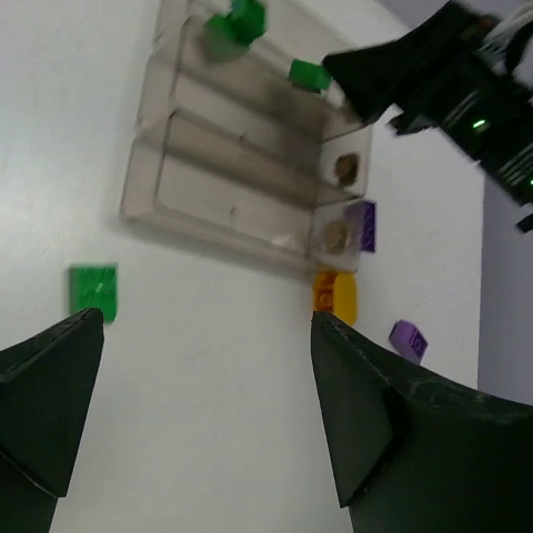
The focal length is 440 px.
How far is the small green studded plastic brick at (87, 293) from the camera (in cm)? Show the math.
Actual size ~ 3.3 cm
Opposite edges: (70, 293), (116, 293)
Size in pixels = 116 - 70 = 46 px
Depth = focal length * actual size / size in pixels = 440 * 3.3 / 46 = 31.6 cm
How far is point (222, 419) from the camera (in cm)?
41.0
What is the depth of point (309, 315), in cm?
48.4
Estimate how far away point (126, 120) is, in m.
0.365
